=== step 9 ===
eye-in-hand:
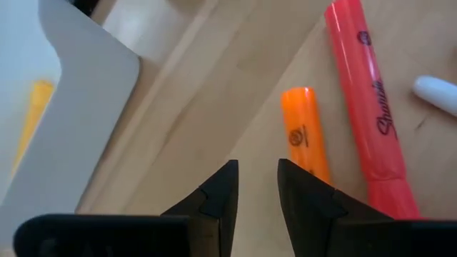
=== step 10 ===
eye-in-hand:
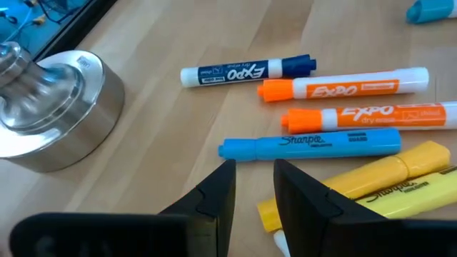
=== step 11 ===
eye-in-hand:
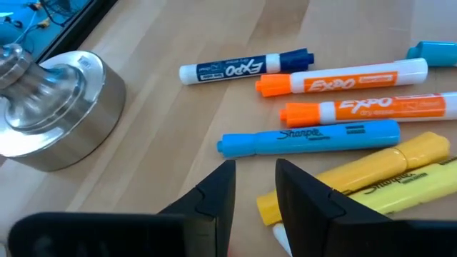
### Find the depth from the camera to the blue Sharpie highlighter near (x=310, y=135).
About 0.157 metres

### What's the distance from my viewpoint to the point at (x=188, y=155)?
About 0.191 metres

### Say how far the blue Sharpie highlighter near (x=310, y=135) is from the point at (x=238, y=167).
About 0.058 metres

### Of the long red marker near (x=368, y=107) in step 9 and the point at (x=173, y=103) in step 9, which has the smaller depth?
The long red marker near (x=368, y=107) in step 9

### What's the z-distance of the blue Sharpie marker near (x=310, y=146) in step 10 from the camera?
About 0.157 metres

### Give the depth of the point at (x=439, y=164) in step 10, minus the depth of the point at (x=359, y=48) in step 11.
-0.063 metres

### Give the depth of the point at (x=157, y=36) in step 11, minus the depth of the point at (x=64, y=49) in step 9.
0.147 metres

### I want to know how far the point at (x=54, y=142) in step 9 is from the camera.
About 0.152 metres

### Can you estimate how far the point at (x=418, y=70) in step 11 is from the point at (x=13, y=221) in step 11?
About 0.352 metres

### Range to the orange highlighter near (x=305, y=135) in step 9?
About 0.117 metres

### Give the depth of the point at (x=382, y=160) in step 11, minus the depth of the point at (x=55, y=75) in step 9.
-0.098 metres

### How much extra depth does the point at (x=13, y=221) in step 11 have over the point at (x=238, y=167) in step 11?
About 0.028 metres

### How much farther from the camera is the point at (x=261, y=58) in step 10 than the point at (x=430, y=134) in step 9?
0.119 metres

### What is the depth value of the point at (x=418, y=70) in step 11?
About 0.163 metres

